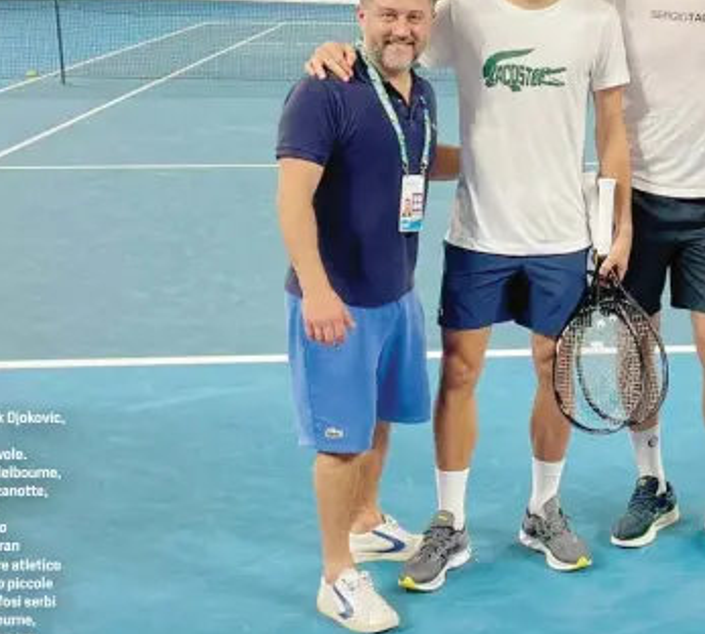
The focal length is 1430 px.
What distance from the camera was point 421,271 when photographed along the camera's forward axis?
8.13m

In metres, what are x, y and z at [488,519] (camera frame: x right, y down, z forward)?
(0.47, 0.70, 4.96)

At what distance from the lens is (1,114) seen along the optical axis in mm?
14049

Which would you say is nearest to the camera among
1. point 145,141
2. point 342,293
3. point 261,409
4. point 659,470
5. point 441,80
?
point 342,293

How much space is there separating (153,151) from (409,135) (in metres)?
8.16

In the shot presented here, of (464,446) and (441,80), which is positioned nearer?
(464,446)

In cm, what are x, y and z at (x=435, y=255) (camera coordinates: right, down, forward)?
(50, -37, 856)

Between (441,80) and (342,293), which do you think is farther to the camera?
(441,80)

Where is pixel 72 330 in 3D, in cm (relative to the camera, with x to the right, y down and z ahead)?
(-136, 7, 704)

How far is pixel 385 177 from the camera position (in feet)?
13.4

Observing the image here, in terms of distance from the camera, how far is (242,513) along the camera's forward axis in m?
4.98

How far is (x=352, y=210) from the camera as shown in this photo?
4117 millimetres

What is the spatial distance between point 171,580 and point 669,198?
6.56 ft

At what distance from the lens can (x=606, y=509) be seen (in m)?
5.05

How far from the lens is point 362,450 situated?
4.20 m

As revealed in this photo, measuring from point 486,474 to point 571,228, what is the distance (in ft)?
4.09

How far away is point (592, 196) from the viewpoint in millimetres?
4455

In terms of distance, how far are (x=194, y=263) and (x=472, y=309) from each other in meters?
4.07

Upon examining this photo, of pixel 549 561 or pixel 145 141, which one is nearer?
pixel 549 561

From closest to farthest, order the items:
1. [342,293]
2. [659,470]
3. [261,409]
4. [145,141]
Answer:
[342,293]
[659,470]
[261,409]
[145,141]

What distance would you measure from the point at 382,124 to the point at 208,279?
13.3ft

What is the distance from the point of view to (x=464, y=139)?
4526 millimetres

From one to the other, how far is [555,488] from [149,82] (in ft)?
42.3
